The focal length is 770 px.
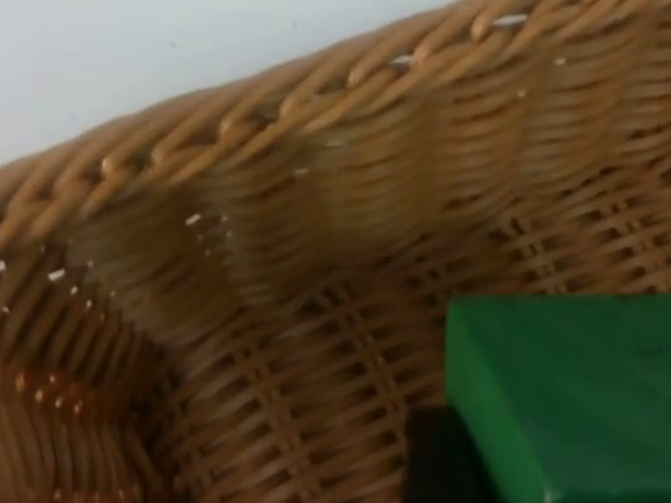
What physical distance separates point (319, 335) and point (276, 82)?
6.5 cm

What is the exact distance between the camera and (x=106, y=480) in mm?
154

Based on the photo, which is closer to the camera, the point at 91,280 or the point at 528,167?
the point at 91,280

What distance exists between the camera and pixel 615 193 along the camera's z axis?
0.191m

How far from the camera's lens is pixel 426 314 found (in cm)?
18.1

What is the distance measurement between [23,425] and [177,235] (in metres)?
0.042

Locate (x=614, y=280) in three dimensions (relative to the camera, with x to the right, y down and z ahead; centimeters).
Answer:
(6.6, 0.7, 18.6)

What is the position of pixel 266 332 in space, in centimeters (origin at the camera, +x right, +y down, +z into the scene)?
(-1.6, 1.8, 17.6)

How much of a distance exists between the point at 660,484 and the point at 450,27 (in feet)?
0.293

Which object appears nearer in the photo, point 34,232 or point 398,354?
point 34,232

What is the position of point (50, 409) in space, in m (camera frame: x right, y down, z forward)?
(-0.052, 0.029, 0.141)

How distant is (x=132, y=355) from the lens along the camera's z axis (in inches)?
6.41

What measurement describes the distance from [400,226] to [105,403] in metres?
0.074

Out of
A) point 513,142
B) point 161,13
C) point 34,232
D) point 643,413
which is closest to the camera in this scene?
point 643,413

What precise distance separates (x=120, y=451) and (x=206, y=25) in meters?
0.110

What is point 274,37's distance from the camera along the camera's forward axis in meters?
0.205

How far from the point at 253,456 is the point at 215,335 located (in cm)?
2.8

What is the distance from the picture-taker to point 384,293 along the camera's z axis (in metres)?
0.181

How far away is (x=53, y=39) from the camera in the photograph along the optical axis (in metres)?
0.201

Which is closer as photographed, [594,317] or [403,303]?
[594,317]

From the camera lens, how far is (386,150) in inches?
5.90

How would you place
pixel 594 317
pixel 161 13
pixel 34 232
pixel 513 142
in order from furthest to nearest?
pixel 161 13 > pixel 513 142 > pixel 34 232 > pixel 594 317

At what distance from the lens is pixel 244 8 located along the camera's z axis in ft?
0.677
